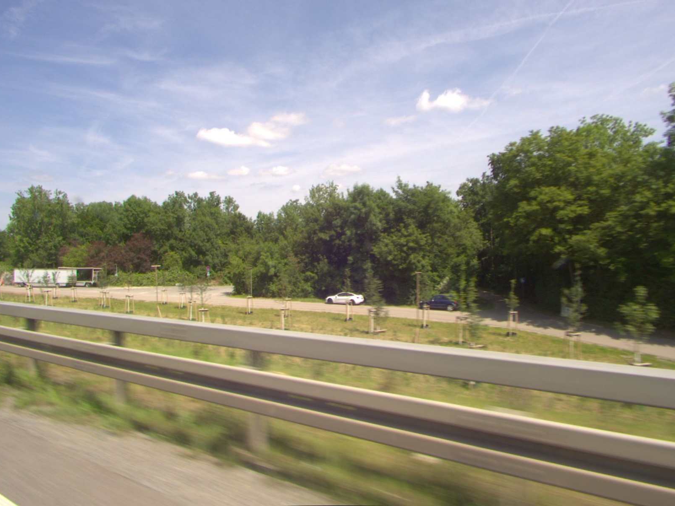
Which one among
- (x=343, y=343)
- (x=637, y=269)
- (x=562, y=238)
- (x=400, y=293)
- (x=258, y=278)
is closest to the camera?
(x=343, y=343)

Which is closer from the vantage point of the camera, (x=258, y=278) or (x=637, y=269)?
(x=637, y=269)

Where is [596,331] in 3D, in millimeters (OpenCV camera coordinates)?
(20672, 6011, 33139)

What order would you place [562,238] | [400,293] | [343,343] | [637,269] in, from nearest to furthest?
[343,343] → [637,269] → [562,238] → [400,293]

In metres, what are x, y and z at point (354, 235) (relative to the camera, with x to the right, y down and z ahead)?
(1.95, -2.06, 49.49)

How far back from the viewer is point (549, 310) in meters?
42.6

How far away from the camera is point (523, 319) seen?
38.5m

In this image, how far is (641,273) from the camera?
31955 millimetres

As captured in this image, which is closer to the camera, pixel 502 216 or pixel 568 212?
pixel 568 212

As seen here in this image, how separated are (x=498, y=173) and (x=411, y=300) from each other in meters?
37.0

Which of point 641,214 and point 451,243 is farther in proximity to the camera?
point 451,243

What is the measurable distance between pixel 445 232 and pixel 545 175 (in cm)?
1489

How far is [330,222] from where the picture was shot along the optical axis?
5421 centimetres

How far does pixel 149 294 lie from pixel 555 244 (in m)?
54.3

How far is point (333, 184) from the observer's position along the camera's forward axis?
240 ft

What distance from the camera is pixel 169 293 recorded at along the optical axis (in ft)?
207

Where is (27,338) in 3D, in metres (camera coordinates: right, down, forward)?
(-3.62, 0.96, 4.79)

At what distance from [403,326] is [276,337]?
46.4 ft

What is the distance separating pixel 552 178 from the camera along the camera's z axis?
38.5 metres

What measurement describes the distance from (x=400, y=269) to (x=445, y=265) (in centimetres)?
527

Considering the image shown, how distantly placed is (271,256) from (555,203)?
37.8m

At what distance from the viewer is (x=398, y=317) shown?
40.7m

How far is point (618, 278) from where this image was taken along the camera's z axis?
1290 inches
